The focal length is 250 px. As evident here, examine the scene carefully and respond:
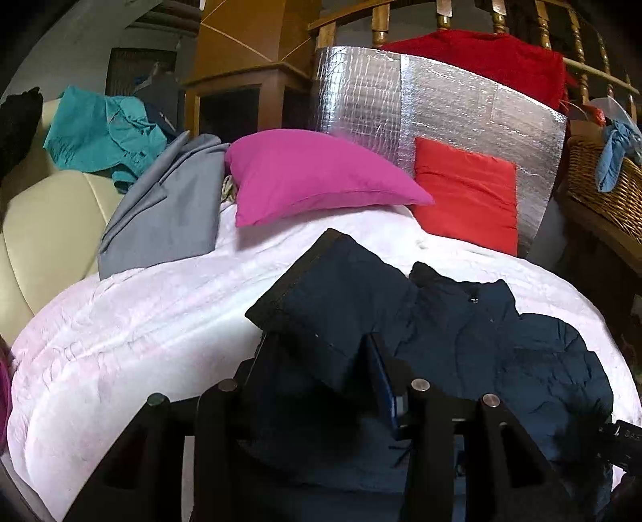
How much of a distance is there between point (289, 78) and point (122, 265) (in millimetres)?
746

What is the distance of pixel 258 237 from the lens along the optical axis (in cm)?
47.9

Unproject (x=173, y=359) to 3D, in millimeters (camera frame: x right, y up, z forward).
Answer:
(-161, -92, 226)

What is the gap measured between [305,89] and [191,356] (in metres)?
0.950

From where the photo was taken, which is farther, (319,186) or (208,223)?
(208,223)

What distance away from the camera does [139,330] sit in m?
0.252

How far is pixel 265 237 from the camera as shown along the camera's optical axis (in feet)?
1.563

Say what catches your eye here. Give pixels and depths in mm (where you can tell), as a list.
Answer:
- dark navy padded jacket (502, 333): 240 mm
- teal garment (100, 133)
- silver foil panel (441, 100): 636 mm
- white-pink bedspread (141, 321): 265 mm
- wicker basket (616, 206)
- red pillow (466, 189): 654 mm

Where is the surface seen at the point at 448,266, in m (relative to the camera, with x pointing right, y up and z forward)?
(0.263, 0.020, 0.458)

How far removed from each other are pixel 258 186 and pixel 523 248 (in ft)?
3.468

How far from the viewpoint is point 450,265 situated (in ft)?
1.505

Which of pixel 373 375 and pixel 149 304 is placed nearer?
pixel 373 375

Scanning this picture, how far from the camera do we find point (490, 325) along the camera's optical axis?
0.807 feet

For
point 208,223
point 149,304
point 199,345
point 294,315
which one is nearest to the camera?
point 294,315

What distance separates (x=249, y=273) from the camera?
0.383m

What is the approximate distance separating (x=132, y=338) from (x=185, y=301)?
9.6 cm

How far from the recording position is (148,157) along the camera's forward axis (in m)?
0.426

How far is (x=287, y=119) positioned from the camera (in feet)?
2.421
